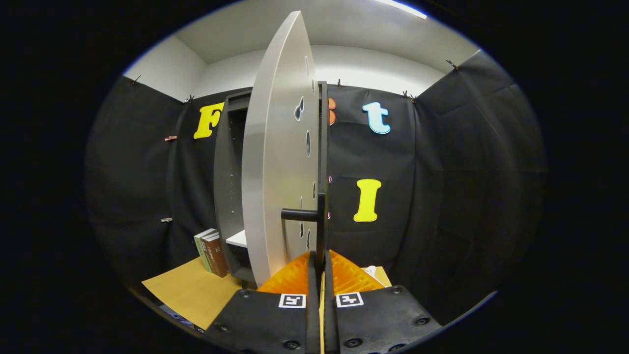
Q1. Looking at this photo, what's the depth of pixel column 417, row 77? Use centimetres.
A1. Close to 88.7 cm.

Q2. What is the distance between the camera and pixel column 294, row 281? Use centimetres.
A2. It's 8.4 cm away.

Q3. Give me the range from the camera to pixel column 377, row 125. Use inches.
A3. Its depth is about 32.6 in.

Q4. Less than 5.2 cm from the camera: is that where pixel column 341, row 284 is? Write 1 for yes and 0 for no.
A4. 0

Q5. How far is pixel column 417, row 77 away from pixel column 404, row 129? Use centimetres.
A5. The distance is about 73.7 cm.

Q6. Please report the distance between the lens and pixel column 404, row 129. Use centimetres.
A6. 85.5 cm or so.

